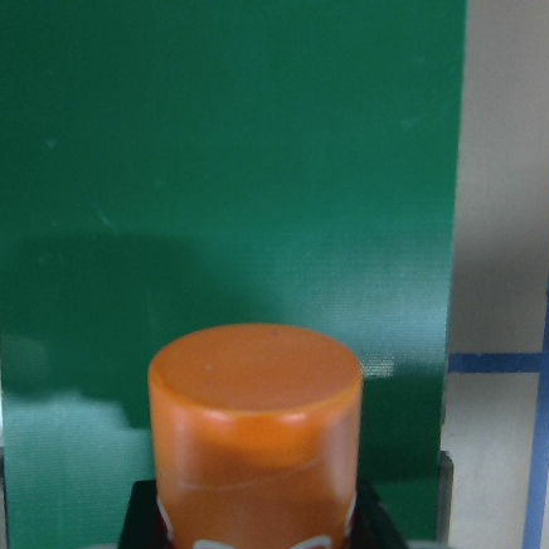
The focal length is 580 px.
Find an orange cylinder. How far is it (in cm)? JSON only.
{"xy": [256, 403], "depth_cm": 11.2}
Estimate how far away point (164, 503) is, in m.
0.13
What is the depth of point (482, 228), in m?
0.27
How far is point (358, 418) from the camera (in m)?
0.12
